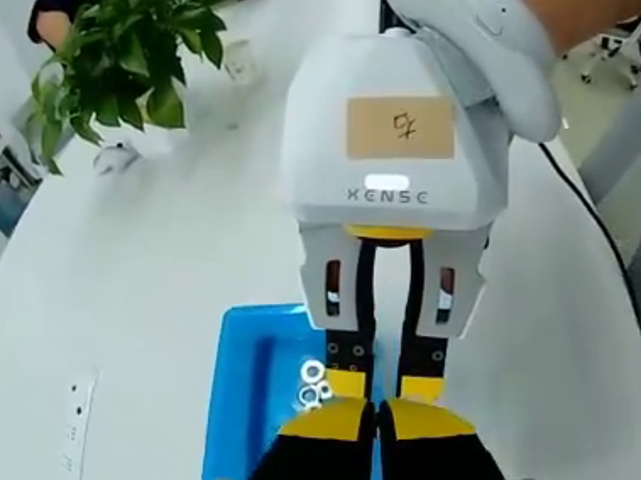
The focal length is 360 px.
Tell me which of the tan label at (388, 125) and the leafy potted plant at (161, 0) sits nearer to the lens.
the tan label
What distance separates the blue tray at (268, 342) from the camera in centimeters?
30.1cm
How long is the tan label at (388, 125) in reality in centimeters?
2.6cm
